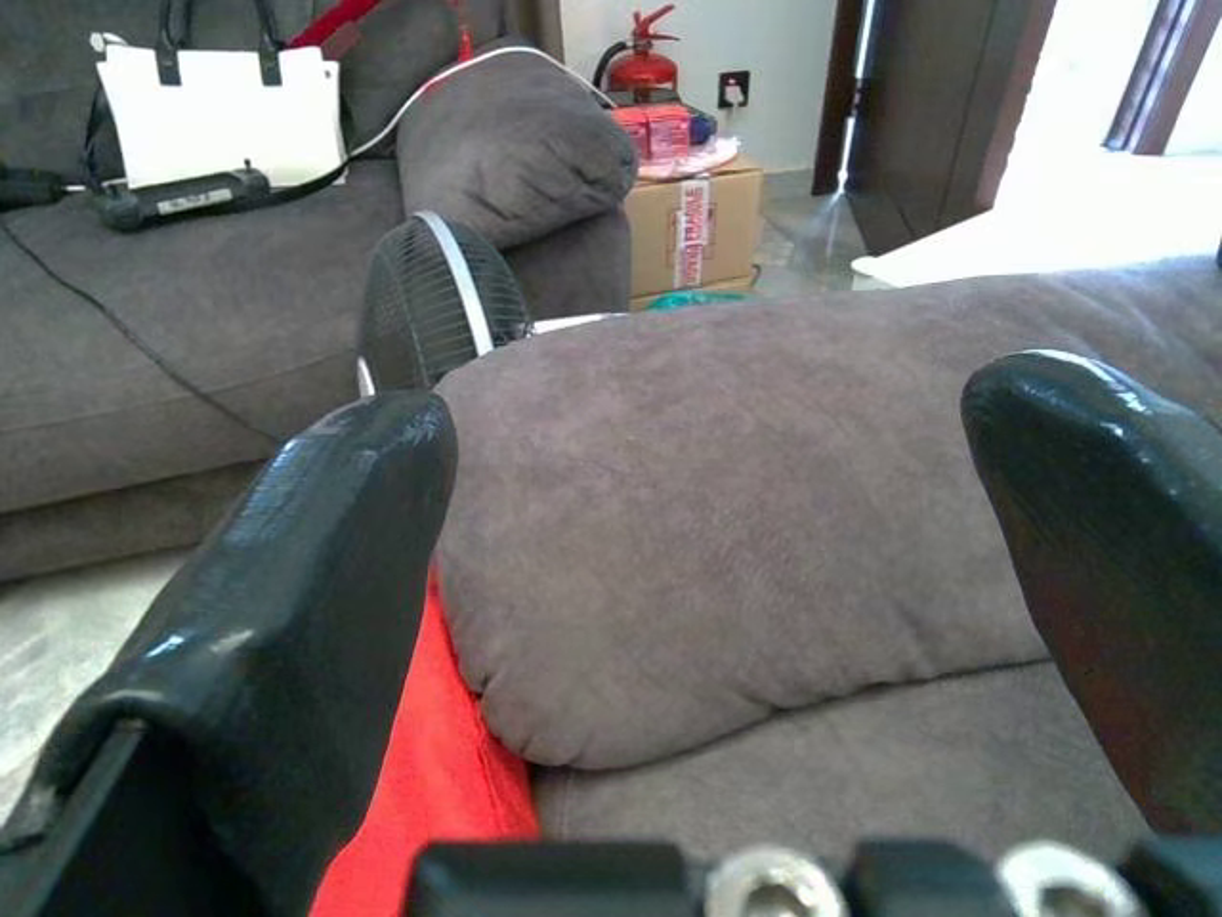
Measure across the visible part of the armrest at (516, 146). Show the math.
Real size ≈ 26.5 cm
Edge pixels: (403, 191), (605, 112)
Size in pixels = √((605 - 403)² + (191 - 112)²) = 217 px
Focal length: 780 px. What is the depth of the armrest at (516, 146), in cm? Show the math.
Distance from the camera = focal length · real size / size in pixels = 780 · 26.5 / 217 = 95.3 cm
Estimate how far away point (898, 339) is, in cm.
50.5
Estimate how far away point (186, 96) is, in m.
1.061
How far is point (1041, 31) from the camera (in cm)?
107.5
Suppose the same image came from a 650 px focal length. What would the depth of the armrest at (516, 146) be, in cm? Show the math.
Distance from the camera = focal length · real size / size in pixels = 650 · 26.5 / 217 = 79.4 cm
